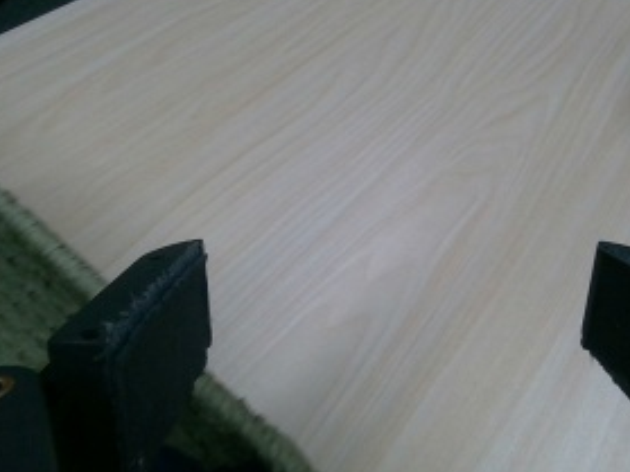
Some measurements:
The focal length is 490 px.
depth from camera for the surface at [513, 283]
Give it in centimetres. 27.7 centimetres
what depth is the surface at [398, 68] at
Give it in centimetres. 38.5 centimetres
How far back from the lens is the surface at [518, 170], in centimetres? 32.6 centimetres
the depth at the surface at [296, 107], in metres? 0.358 metres
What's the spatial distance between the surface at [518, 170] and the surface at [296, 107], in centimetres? 16.3 centimetres
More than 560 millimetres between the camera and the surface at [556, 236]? no
